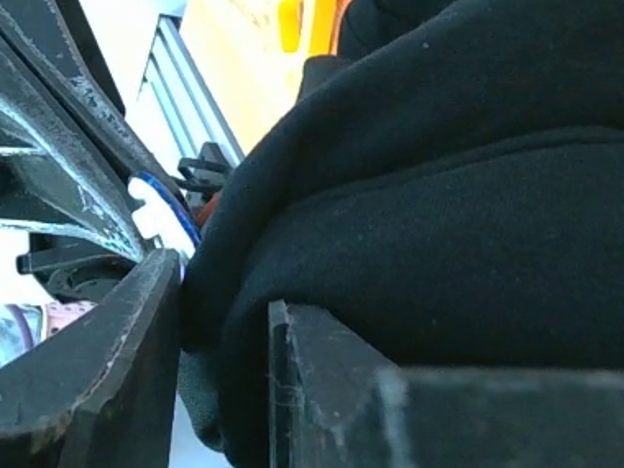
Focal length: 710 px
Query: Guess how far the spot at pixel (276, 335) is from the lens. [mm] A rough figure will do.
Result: Approximately 100 mm
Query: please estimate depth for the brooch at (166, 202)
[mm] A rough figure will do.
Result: Approximately 148 mm
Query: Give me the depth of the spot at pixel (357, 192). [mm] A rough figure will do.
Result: Approximately 137 mm
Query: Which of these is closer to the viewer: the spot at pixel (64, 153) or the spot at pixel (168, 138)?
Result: The spot at pixel (64, 153)
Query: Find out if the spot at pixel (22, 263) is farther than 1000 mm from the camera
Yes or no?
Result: No
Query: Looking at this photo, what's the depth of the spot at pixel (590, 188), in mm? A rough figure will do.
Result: Approximately 132 mm
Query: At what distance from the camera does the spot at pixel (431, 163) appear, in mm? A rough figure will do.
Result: Approximately 142 mm
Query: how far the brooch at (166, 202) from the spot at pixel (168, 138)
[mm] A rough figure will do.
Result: Approximately 539 mm
